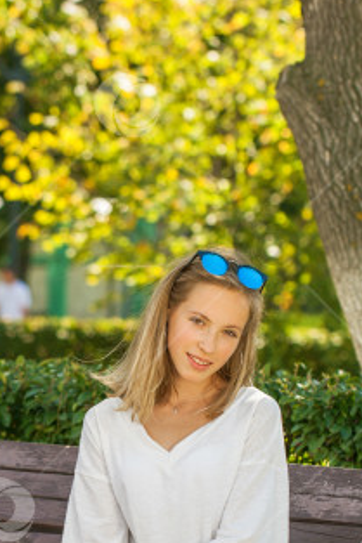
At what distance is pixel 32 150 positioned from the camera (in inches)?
530

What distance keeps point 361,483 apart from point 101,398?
142 cm

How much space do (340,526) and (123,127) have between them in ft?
29.7

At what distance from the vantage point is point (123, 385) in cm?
423

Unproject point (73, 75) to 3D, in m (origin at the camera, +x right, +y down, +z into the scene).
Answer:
(-0.98, -1.78, 15.31)

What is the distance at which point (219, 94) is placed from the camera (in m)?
12.5

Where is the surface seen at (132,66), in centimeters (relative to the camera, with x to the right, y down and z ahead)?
(-43, -181, 1494)

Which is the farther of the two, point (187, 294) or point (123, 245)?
point (123, 245)

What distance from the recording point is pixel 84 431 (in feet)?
13.8

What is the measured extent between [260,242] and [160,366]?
830 centimetres

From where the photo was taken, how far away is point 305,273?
12.5 metres

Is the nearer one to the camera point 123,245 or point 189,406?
point 189,406

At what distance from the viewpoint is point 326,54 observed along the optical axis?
22.3ft

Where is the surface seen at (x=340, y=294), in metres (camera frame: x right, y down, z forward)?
(0.65, 0.09, 6.86)

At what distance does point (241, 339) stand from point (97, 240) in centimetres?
951

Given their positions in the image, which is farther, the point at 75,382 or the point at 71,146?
the point at 71,146

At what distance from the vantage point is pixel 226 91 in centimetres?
1242

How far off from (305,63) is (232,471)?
317cm

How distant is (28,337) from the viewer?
1511 cm

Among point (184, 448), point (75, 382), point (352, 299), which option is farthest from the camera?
point (352, 299)

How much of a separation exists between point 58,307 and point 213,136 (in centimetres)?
2228

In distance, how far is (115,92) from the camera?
13.1 m

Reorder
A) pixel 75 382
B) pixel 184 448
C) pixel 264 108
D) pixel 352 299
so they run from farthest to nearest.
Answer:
pixel 264 108
pixel 352 299
pixel 75 382
pixel 184 448
